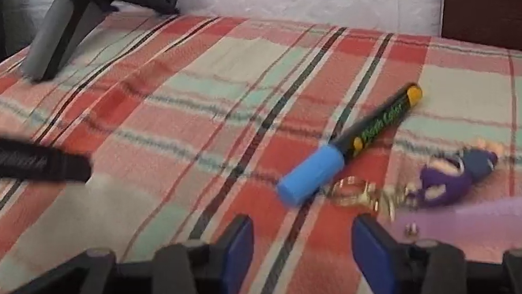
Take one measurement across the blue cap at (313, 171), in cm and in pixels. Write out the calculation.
Physical span ≈ 4.3 cm
Endpoints: (280, 199), (339, 152)
Apparent span = √((339 - 280)² + (199 - 152)²) = 75 px
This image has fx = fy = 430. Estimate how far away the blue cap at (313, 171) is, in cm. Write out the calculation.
Distance from the camera = focal length × physical span / apparent span = 430 × 4.3 / 75 = 24.7 cm
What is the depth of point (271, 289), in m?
0.19
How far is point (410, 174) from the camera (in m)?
0.24
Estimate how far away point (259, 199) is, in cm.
23.7
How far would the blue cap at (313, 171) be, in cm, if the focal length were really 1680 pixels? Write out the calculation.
Distance from the camera = focal length × physical span / apparent span = 1680 × 4.3 / 75 = 96.3 cm
